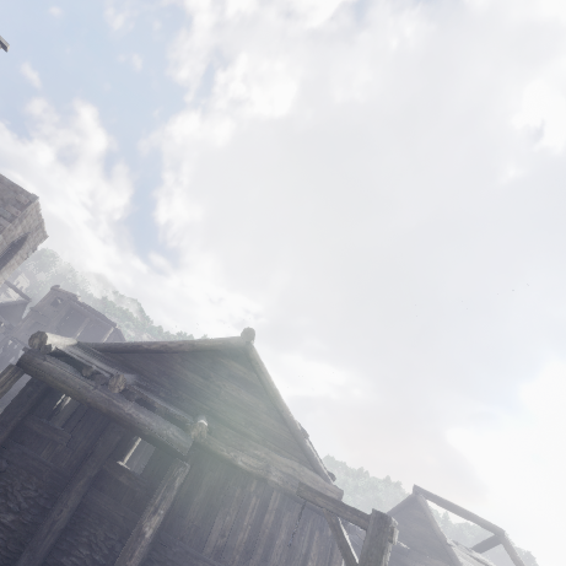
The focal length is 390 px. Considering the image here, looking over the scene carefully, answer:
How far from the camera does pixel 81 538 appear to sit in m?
9.81

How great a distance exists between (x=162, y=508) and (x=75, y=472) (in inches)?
123

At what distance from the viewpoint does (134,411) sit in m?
9.25

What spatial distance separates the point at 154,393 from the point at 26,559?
172 inches

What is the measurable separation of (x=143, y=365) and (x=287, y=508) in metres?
5.73

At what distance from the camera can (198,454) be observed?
1122 centimetres

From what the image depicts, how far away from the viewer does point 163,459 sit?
433 inches

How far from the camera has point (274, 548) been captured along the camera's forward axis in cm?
1089

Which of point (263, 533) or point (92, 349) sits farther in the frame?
point (92, 349)

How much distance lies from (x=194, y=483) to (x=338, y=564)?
4280 mm

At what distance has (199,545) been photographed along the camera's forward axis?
34.3ft

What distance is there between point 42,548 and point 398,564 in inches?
705

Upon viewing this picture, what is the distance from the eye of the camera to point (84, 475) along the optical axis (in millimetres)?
10020

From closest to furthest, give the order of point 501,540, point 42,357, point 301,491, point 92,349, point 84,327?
point 301,491 → point 42,357 → point 92,349 → point 501,540 → point 84,327

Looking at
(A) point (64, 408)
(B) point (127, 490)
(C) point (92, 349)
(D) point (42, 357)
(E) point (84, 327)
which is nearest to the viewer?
(D) point (42, 357)

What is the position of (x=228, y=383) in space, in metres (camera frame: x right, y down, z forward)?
(-1.73, 3.02, 12.23)

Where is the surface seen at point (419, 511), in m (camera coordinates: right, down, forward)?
(6.89, 11.70, 22.07)

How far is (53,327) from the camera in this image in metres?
34.7

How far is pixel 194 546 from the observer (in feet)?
34.2

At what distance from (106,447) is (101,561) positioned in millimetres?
2476

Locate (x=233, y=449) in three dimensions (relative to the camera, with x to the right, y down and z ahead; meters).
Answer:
(-1.48, 4.70, 11.57)

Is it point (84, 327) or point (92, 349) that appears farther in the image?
point (84, 327)

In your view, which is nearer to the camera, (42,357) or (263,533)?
(42,357)
